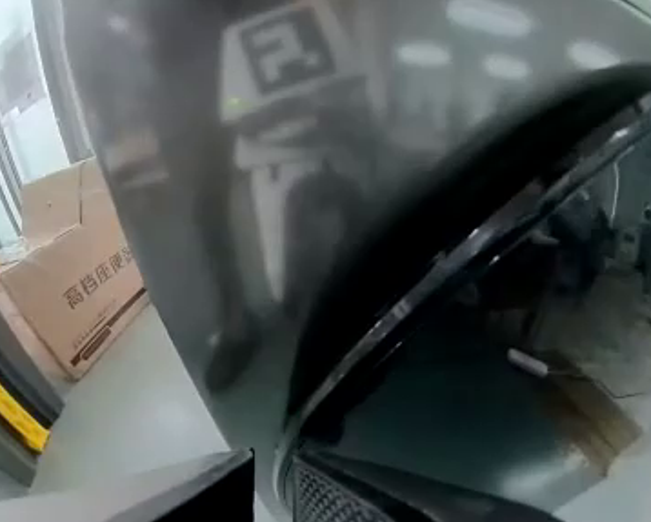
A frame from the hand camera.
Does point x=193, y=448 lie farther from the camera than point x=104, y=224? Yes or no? no
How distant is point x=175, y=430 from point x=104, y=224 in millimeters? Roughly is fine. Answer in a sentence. I get 883 mm.
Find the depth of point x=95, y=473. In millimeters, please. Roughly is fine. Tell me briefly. Approximately 446 mm.
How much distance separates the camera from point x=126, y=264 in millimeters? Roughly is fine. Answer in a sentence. The camera is 1055 mm from point x=126, y=264.
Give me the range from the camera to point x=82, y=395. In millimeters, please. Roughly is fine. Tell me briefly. 672 mm or so.
